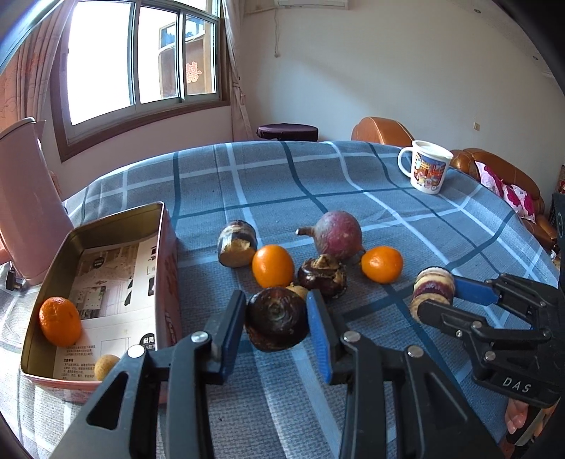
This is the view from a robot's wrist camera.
### What's the depth of the purple root located at (337, 234) in this frame?
I'd estimate 7.4 inches.

### How far is it from the dark stool located at (287, 131) over to the printed mug located at (426, 165)?
The distance is about 67.9 inches.

### Is the dark stool located at (287, 131) less than 200 inches out from the lens? Yes or no?
yes

### The open tin box located at (117, 226) and the printed mug located at (426, 165): which one is nearer to the camera?
Going with the open tin box.

